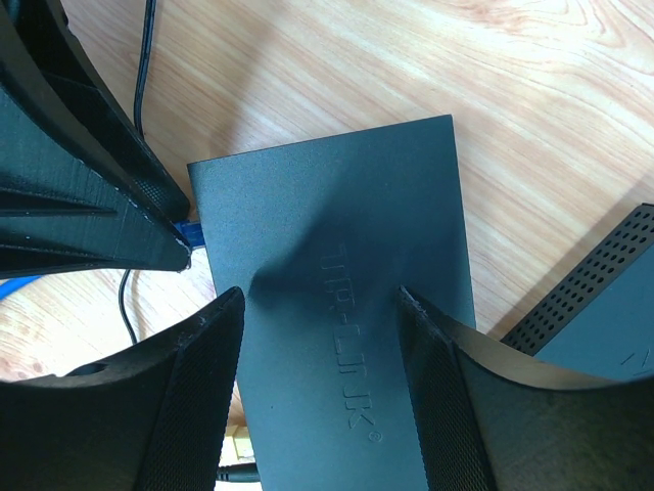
(1) Estimate the distance between the camera and the spot at pixel (274, 307). In millimeters, please. Roughly is fine.
Solution: ~157 millimetres
(2) If I drew a straight line from the spot at pixel (72, 255) to the spot at pixel (274, 307), how long would it be? In millimeters, please. Roughly is fine.
Solution: ~73 millimetres
(3) how far the spot at pixel (33, 363) from the spot at pixel (540, 119)
In millimeters, please. Roughly is fine.
Solution: ~268 millimetres
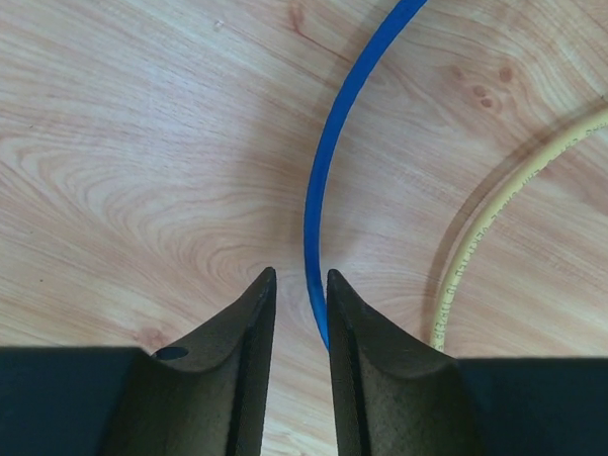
(4) Estimate the distance between the camera and the spot at pixel (485, 321). In millimeters, please. Roughly is fine.
Solution: ~180 millimetres
(5) If I drew a straight line from the spot at pixel (327, 397) to the spot at pixel (497, 12), how long would it be? In millimeters, please. Roughly is fine.
Solution: ~175 millimetres
(6) how far the spot at pixel (308, 65) from the spot at pixel (370, 20)
In millimeters, please. Roughly is fine.
Solution: ~26 millimetres
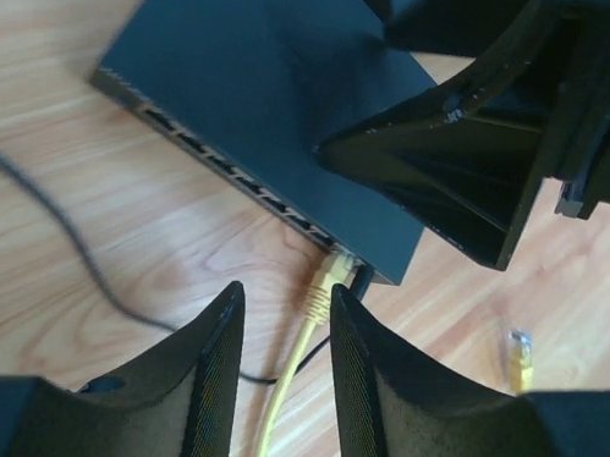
(7) Estimate the distance between the camera and the spot at pixel (235, 147). In millimeters, please. Roughly is fine.
Solution: ~181 millimetres
(8) If I drew a straight line from the spot at pixel (418, 257) to the spot at pixel (235, 147), how long would it be? In millimeters, please. Roughly is fine.
Solution: ~135 millimetres
(9) how far the spot at pixel (119, 104) from the spot at pixel (484, 34)
In millimeters, please. Roughly is fine.
Solution: ~150 millimetres
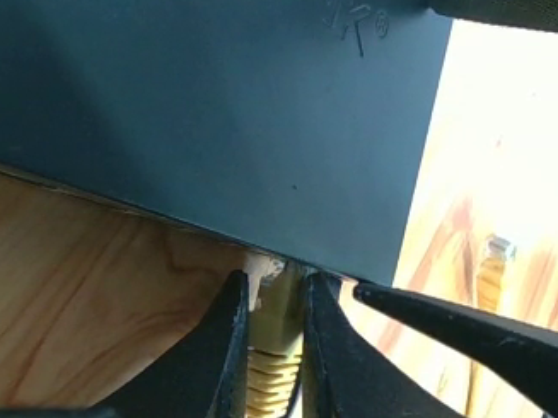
(10) Estimate the distance between the camera and the spot at pixel (40, 72). In millimeters, please. Roughly is fine.
Solution: ~75 millimetres
(11) If I drew a straight line from the spot at pixel (268, 101) to the spot at pixel (149, 359), how long would it be? In millimeters, please. Roughly is fine.
Solution: ~59 millimetres
(12) how far the spot at pixel (40, 72) from the spot at pixel (396, 24)
In millimeters, please. Roughly is fine.
Solution: ~92 millimetres
